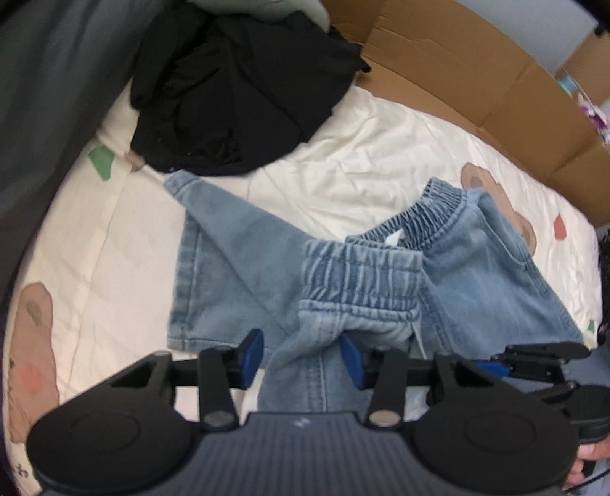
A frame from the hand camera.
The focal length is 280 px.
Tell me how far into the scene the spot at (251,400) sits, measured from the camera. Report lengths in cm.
23.3
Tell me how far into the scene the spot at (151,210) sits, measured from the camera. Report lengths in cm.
25.6
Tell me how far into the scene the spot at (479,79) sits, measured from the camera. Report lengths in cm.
36.1
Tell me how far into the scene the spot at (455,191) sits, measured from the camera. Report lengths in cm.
28.8
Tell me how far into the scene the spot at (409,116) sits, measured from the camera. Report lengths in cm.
36.0
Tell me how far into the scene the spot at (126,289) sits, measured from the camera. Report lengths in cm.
23.6
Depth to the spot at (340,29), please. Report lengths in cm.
40.3
